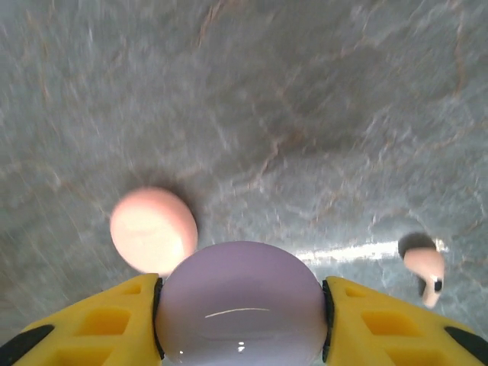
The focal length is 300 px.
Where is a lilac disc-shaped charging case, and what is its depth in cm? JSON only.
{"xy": [241, 293], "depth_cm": 6.9}
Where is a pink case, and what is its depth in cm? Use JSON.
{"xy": [152, 229], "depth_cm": 15.3}
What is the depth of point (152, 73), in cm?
14.9
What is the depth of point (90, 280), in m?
0.21
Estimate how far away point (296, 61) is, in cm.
13.0
